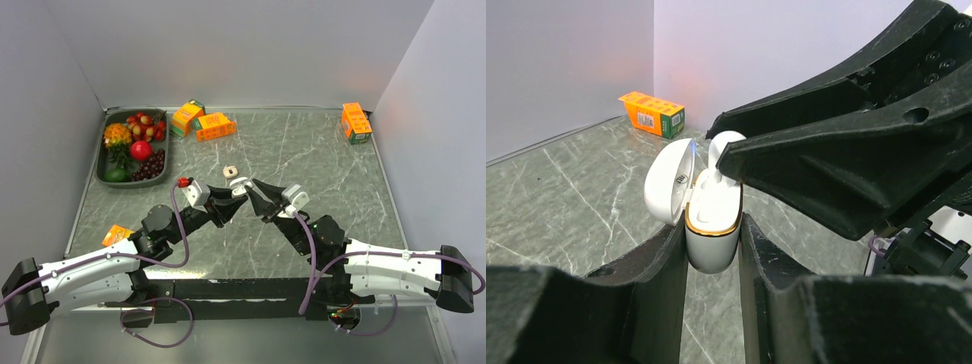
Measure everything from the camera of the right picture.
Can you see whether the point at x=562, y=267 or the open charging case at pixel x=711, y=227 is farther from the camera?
the point at x=562, y=267
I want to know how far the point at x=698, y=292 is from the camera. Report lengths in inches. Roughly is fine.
17 inches
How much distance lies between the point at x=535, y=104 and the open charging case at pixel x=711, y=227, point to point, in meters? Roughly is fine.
0.71 meters
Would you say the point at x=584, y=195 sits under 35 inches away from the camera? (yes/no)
yes
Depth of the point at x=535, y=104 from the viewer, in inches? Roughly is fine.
26 inches
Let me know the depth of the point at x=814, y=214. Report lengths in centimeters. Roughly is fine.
14 centimeters
